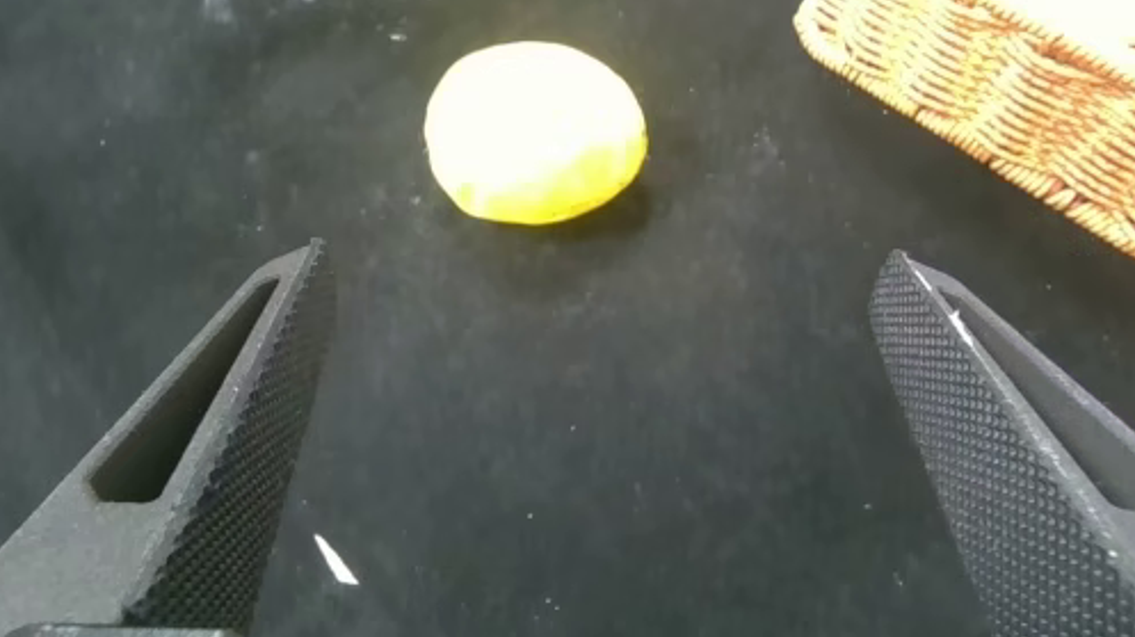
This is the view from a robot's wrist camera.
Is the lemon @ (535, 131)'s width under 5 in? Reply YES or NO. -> YES
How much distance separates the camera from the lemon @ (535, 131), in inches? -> Approximately 9.9 in
